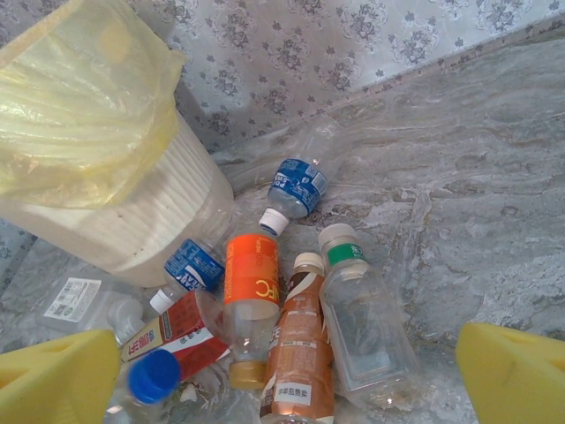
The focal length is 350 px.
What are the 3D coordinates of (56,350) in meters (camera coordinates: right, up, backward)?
(-0.051, -0.031, -0.077)

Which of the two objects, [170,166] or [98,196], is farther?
[170,166]

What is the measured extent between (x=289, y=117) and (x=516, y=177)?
1.210 feet

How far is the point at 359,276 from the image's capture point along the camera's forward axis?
32.1 centimetres

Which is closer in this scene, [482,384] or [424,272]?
[482,384]

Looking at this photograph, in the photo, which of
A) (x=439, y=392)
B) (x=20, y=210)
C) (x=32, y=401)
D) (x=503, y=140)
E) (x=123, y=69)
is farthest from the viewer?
(x=503, y=140)

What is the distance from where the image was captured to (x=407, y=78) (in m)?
0.522

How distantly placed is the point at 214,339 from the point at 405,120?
0.368 m

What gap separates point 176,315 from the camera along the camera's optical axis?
0.351 metres

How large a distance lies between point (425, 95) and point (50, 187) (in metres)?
0.467

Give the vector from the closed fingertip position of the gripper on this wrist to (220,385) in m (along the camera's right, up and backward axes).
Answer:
(-0.067, -0.144, -0.261)

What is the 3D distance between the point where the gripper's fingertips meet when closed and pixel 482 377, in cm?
4.9

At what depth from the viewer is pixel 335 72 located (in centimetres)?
54.3

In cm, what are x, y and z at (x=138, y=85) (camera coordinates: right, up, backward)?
(-13.8, 12.0, -32.4)

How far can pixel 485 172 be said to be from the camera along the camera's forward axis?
36.6cm

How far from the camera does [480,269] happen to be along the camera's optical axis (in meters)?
0.309

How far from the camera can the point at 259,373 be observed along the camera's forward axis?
309mm

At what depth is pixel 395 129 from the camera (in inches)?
18.41

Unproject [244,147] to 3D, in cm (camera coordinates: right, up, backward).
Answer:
(-7.0, 11.4, -61.0)

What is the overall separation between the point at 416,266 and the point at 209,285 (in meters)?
0.234

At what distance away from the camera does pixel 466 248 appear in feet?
1.072

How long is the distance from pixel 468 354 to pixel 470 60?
515 mm

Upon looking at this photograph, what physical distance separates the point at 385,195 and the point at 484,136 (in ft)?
0.430

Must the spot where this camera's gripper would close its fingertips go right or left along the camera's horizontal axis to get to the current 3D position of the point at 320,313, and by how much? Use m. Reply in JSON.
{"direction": "right", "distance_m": 0.032}

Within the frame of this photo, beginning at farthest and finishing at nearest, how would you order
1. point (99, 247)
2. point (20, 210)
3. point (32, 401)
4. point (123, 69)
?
point (99, 247) > point (20, 210) > point (123, 69) > point (32, 401)

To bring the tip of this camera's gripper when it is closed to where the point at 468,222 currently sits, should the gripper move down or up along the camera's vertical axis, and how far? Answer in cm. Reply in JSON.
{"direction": "up", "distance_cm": 2.6}

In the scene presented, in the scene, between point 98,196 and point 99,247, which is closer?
point 98,196
